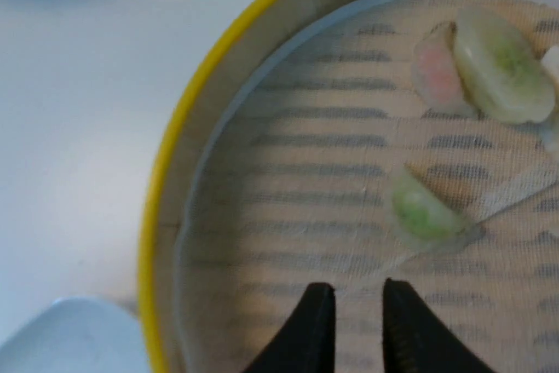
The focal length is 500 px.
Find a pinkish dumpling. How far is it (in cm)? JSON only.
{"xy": [434, 73], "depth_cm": 22.3}
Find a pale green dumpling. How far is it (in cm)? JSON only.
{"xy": [508, 83], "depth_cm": 21.2}
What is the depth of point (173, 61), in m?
0.289
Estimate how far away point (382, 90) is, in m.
0.230
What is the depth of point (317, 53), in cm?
23.4
